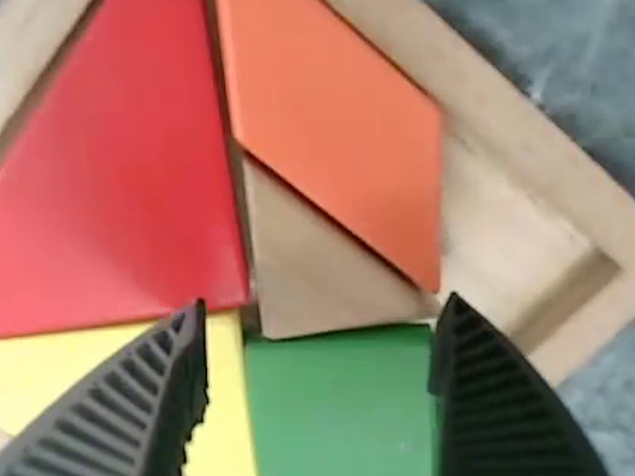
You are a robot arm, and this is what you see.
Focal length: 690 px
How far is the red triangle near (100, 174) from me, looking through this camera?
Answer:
106mm
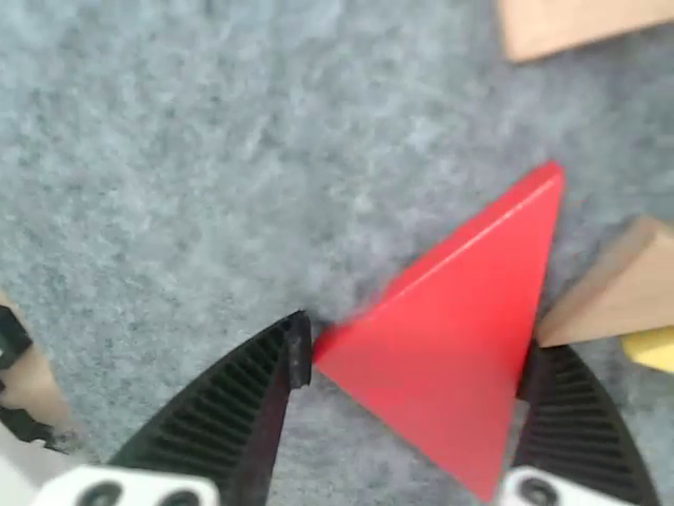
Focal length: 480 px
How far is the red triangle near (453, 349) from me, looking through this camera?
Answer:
110mm
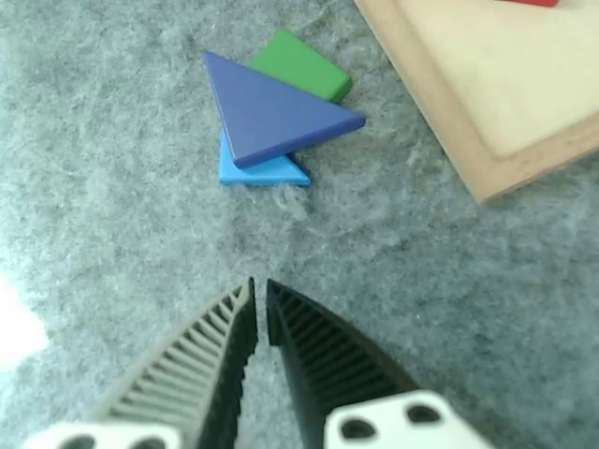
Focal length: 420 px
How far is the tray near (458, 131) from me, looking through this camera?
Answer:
147mm
